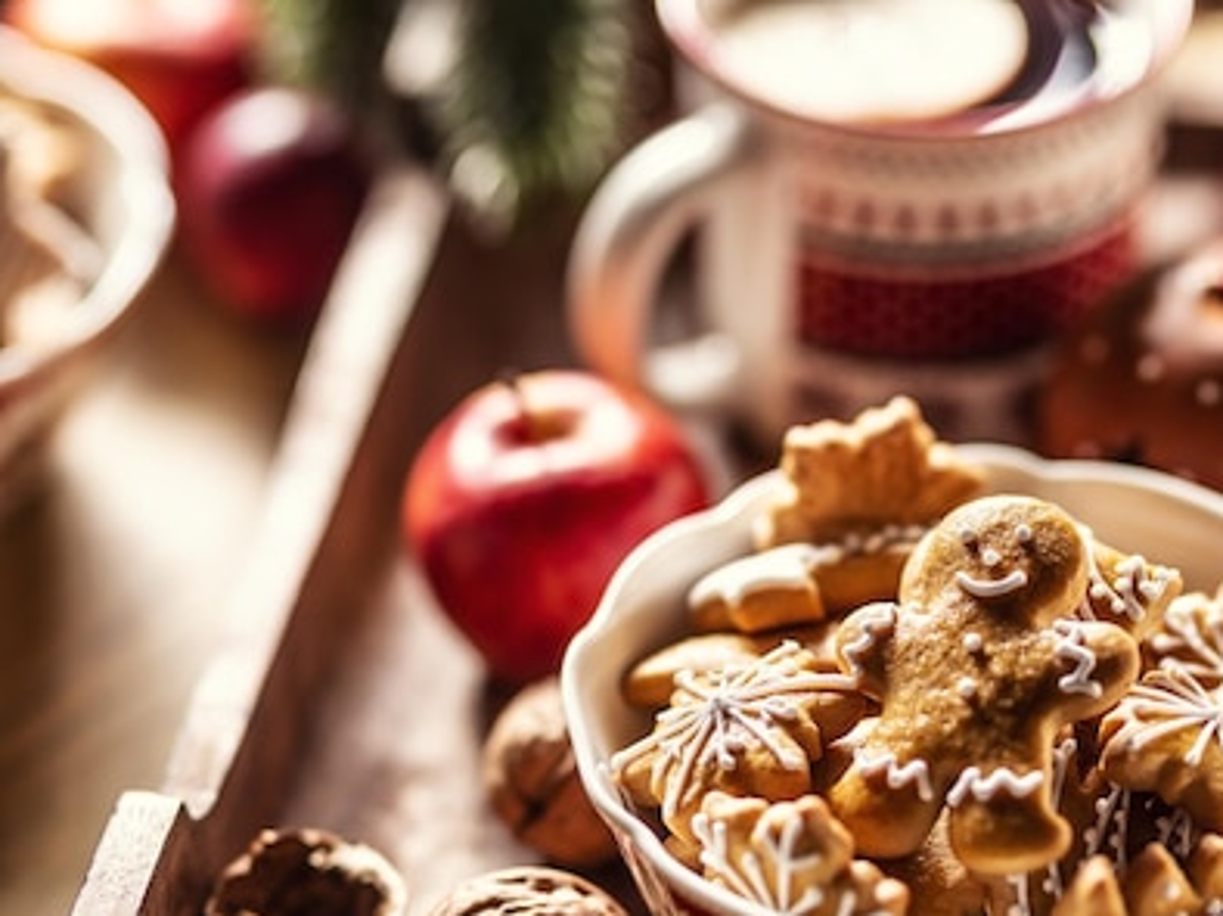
Sanity check: how long is the snowflake-shaped cookie located at <740, 734> really? In centimeters, please. Answer in JSON. Answer: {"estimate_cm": 5}
Which of the red apple located at <541, 507> and the bowl with floral pattern located at <948, 911> is the camera farther from? Answer in JSON. Answer: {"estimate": "red apple"}
will need to grip the red apple located at <541, 507>, how wide is it
In centimeters, please. Answer in JSON. Answer: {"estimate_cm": 6}
Do you know how wide the gingerbread man cookie located at <979, 687> is? In centimeters, please. Answer in JSON. Answer: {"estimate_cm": 5}
how far is the bowl with floral pattern located at <948, 911> from the gingerbread man cookie located at <979, 687> in real life
In centimeters, please. Answer in JSON. Answer: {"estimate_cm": 4}
